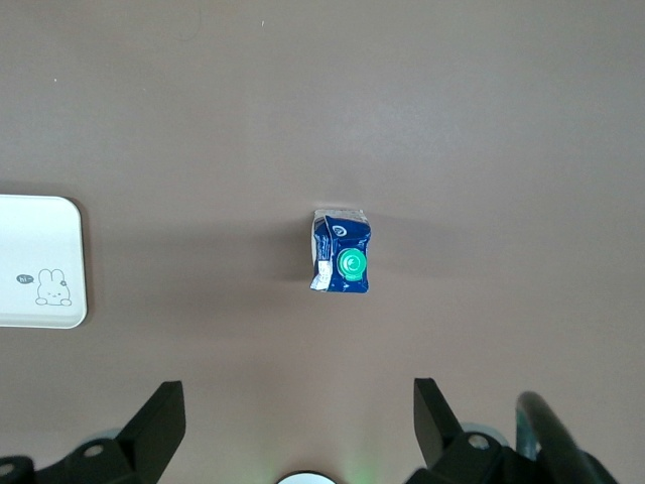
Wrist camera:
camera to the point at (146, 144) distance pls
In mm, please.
Approx. 602 millimetres.
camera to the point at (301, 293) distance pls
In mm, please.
Approx. 641 millimetres.
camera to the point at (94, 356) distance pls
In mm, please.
Approx. 665 millimetres.
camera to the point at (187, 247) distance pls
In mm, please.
Approx. 630 millimetres.
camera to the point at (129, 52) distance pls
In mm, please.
Approx. 578 millimetres.
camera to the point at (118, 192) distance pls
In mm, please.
Approx. 615 millimetres.
